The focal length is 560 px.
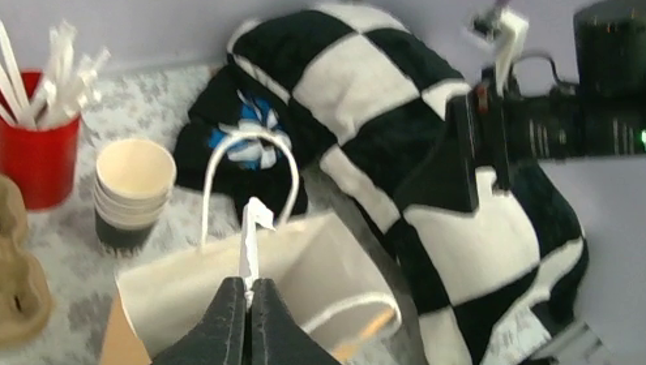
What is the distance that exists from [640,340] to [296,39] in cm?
72.2

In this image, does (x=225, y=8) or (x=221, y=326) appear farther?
(x=225, y=8)

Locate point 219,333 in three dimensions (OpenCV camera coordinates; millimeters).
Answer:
(-19, 27, 98)

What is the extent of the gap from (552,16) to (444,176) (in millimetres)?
542

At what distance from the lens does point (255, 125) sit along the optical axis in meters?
0.892

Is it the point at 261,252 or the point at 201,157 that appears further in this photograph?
the point at 201,157

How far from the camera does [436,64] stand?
0.922 m

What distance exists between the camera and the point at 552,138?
46.9 cm

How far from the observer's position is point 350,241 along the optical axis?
20.93 inches

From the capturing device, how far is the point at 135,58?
3.113 feet

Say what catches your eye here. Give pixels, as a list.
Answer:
- thin white stick [248,241]

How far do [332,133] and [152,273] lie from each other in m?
0.492

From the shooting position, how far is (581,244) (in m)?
0.894

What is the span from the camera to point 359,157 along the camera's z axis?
825mm

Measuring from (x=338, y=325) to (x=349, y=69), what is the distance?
0.474 meters

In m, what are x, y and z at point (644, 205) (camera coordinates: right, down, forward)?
(0.467, 0.035, 0.873)

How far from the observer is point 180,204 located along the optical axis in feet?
2.633

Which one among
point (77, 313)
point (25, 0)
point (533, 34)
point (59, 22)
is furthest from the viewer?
point (533, 34)
